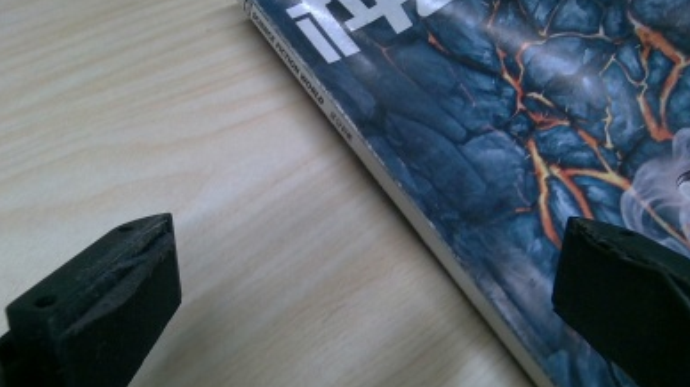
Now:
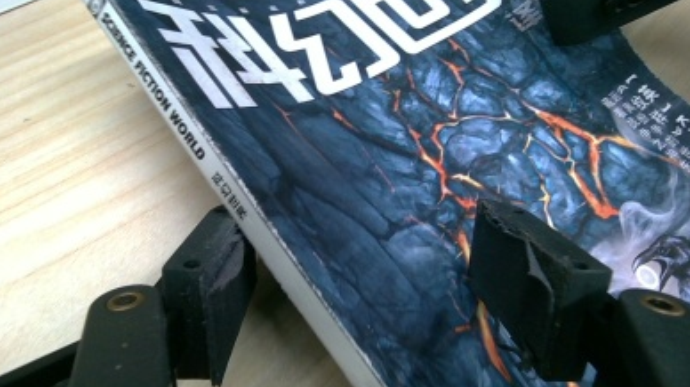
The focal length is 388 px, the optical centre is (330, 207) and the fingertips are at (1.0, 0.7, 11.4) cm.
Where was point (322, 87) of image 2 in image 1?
[422, 9]
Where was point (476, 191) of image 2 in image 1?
[546, 108]
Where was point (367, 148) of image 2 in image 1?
[454, 68]
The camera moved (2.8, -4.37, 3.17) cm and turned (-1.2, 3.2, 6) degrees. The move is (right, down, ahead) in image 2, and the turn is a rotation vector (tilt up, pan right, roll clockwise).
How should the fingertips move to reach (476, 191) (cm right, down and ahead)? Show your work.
Match in image 1: (546, 108)
Lens distortion: small
With the camera's turn undone = (546, 108) rotated by (1.2, -3.2, -6) degrees = (508, 82)
Parallax in y = 82 - 191 = -109 px
Pixels from centre = 82 - 207 = -125 px
Depth = (focal length * move down - pixels from centre * move ahead) / parallax = (388 * (-4.37) - (-125) * 3.17) / (-109) = (-1695.56 - (-396.25)) / (-109) = -1299.31 / (-109) = 11.9 cm
Right of the camera = (x - centre x) * depth / focal length = (476 - 330) * 11.9 / 388 = 4.5 cm
Down from the camera = (y - centre y) * depth / focal length = (191 - 207) * 11.9 / 388 = -0.5 cm
Offset = (right, down, depth) - fingertips = (4.5, -0.5, 11.9) - (1.0, 0.7, 11.4) = (3.5, -1.2, 0.5) cm
Between the fingers? maybe
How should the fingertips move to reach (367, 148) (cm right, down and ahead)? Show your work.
Match in image 1: (454, 68)
Lens distortion: small
With the camera's turn undone = (454, 68) rotated by (1.2, -3.2, -6) degrees = (416, 50)
Parallax in y = 50 - 148 = -98 px
Pixels from centre = 50 - 207 = -157 px
Depth = (focal length * move down - pixels from centre * move ahead) / parallax = (388 * (-4.37) - (-157) * 3.17) / (-98) = (-1695.56 - (-497.69)) / (-98) = -1197.87 / (-98) = 12.2 cm
Right of the camera = (x - centre x) * depth / focal length = (367 - 330) * 12.2 / 388 = 1.2 cm
Down from the camera = (y - centre y) * depth / focal length = (148 - 207) * 12.2 / 388 = -1.9 cm
Offset = (right, down, depth) - fingertips = (1.2, -1.9, 12.2) - (1.0, 0.7, 11.4) = (0.2, -2.6, 0.8) cm
Between the fingers? no
